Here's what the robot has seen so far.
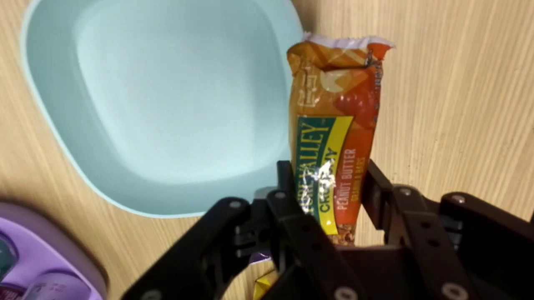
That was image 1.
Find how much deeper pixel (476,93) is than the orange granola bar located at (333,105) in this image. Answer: 4.7 inches
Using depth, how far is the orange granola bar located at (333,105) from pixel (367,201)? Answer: 2.1 inches
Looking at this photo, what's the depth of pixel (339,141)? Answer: 5.4 inches
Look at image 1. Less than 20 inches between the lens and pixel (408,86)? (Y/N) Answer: Y
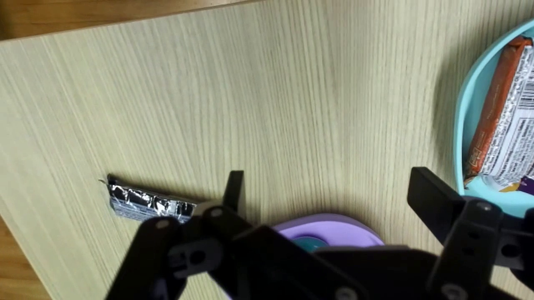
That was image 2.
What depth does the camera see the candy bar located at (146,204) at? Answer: 12.3 inches
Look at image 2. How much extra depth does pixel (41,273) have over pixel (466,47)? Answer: 7.1 inches
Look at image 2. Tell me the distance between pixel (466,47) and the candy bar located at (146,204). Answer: 12.5 inches
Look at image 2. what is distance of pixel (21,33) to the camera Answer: 41.4 inches
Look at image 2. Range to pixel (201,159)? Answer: 12.0 inches
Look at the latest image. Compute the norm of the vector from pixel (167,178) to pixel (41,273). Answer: 10.3 inches
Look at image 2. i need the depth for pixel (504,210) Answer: 11.0 inches
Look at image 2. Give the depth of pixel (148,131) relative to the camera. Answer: 11.7 inches
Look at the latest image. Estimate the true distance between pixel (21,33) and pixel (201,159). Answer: 45.6 inches
